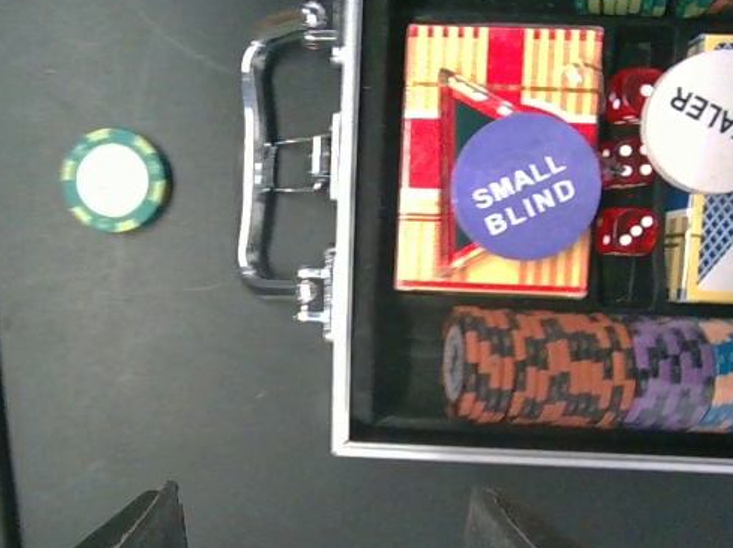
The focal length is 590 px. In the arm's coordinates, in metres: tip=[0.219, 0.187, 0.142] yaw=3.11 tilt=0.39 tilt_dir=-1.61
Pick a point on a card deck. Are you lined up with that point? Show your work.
Card deck: at (435, 150)
Spot straight below the gripper: (324, 379)
Gap right in the image ≈ 0.039 m
Gap up in the image ≈ 0.083 m
Image right, in the arm's axes = (cos(yaw), sin(yaw)) = (cos(3.11), sin(3.11)) = (-1.000, 0.032)
Image up, in the arm's axes = (-sin(yaw), cos(yaw)) = (-0.032, -1.000)
Move = gap right × image right + gap up × image up = 0.039 × (-1.000, 0.032) + 0.083 × (-0.032, -1.000) = (-0.042, -0.082) m
Goal = tip + move = (0.219, 0.187) + (-0.042, -0.082) = (0.177, 0.105) m
Distance to move = √((-0.042)² + (-0.082)²) = 0.092 m
Lined up (within 0.02 m)? 0.092 ≥ 0.02, so no
